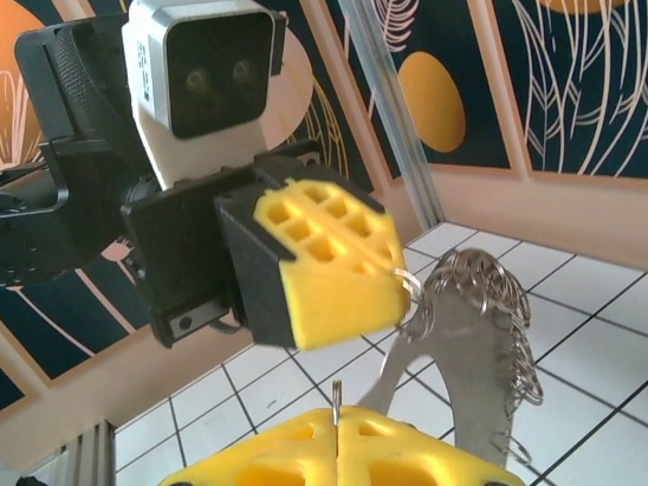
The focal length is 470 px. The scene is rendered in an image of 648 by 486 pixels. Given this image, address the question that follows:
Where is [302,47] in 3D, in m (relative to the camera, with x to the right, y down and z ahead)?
(-0.037, -0.335, 0.814)

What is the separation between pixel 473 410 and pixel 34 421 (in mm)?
812

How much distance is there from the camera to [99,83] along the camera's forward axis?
0.708 feet

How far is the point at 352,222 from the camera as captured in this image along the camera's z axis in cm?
16.6

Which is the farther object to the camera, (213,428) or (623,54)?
(213,428)

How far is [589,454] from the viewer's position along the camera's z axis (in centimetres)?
39.8

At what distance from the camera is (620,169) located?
22.16 inches

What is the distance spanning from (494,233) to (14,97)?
763 millimetres

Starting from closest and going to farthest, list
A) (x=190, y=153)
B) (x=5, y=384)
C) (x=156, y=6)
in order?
(x=156, y=6) → (x=190, y=153) → (x=5, y=384)

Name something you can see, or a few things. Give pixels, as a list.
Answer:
- keyring (488, 273)

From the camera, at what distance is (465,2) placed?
2.101 feet

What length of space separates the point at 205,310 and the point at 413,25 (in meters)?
0.70

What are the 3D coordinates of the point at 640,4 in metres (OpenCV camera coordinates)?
(0.308, -0.232, 0.458)

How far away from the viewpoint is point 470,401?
6.65 inches

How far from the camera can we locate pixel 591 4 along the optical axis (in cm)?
49.8

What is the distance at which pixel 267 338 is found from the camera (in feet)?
0.57

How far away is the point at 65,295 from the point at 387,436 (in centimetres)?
77.8

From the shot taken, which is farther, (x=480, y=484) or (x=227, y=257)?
(x=227, y=257)
